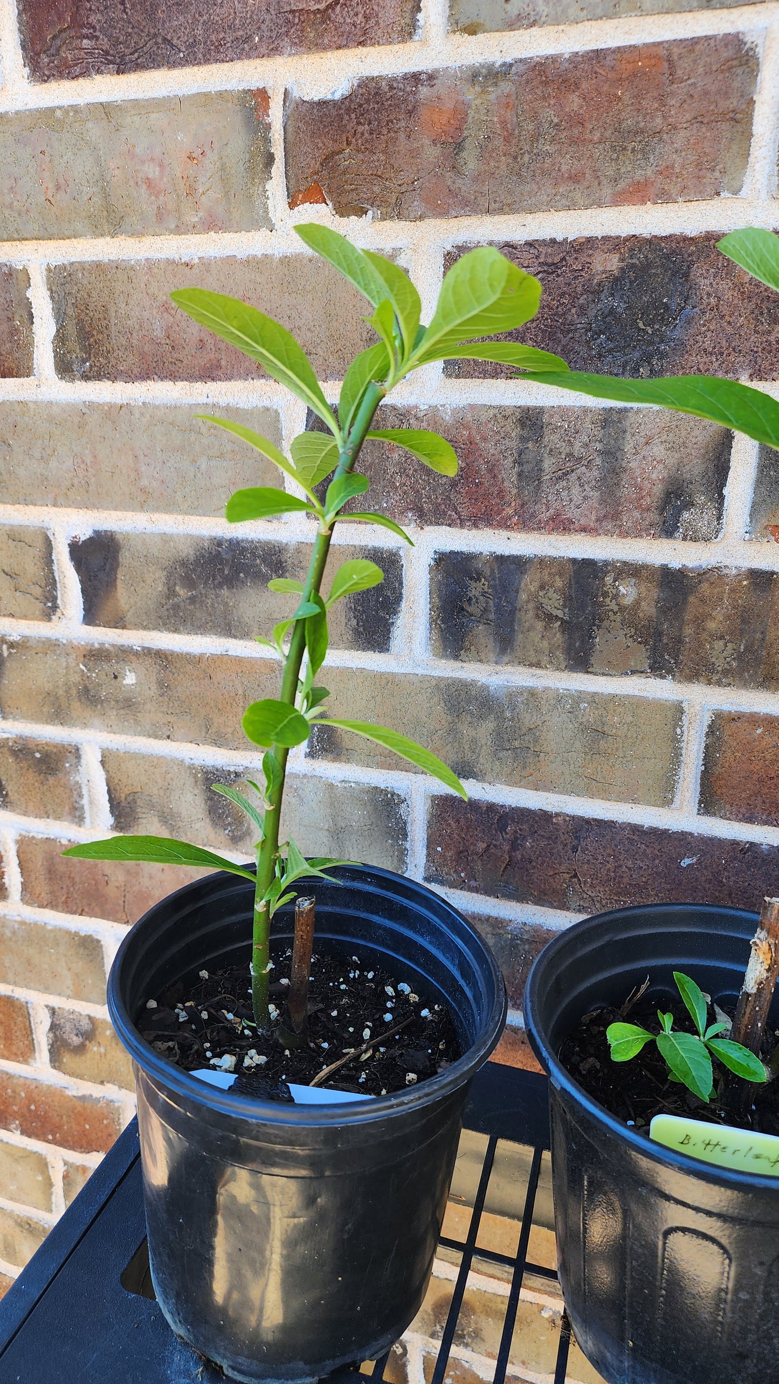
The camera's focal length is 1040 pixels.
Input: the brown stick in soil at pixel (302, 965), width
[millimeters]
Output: 8 millimeters
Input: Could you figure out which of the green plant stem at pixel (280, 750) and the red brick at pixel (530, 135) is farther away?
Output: the red brick
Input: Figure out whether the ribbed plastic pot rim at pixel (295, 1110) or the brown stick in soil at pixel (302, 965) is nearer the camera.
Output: the ribbed plastic pot rim
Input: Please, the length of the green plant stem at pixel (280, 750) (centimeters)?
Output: 26 centimeters
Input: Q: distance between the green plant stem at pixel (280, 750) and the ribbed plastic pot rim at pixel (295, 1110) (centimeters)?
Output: 13 centimeters
